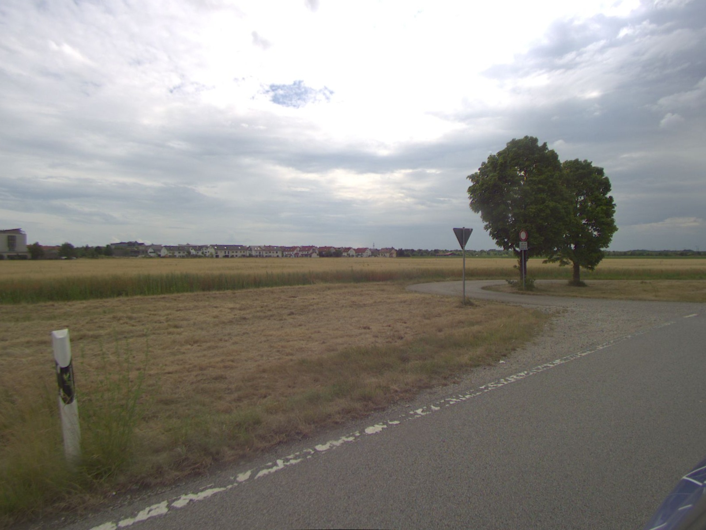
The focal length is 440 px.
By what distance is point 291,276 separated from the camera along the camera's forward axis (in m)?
25.6

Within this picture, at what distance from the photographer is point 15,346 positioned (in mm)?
8251

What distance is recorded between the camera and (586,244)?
30.6 meters

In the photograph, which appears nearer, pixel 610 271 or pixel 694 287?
pixel 694 287

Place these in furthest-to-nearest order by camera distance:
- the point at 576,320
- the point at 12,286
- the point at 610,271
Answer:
the point at 610,271, the point at 12,286, the point at 576,320

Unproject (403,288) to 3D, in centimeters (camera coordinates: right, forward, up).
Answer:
(286, 2468, -127)

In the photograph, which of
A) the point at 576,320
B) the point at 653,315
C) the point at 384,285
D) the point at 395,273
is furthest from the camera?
the point at 395,273

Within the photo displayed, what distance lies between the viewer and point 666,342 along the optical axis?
8233mm

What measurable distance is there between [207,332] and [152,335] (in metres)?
1.12

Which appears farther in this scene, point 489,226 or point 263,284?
point 489,226

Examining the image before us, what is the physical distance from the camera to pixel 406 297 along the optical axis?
1798 cm

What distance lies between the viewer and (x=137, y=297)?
55.5ft

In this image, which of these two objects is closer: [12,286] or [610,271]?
[12,286]

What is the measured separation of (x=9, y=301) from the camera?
15.2m

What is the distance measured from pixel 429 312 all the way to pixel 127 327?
7995mm

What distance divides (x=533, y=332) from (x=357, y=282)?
59.4 ft

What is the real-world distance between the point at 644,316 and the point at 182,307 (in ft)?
44.7

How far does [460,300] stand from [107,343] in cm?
1117

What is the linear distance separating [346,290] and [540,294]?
9.17 metres

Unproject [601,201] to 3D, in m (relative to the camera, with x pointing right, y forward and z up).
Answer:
(15.74, 28.05, 3.90)

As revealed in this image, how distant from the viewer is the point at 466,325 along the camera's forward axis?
1039 cm

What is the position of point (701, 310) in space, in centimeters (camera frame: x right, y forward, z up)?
(1112, 1422, -140)

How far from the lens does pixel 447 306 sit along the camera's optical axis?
14776mm
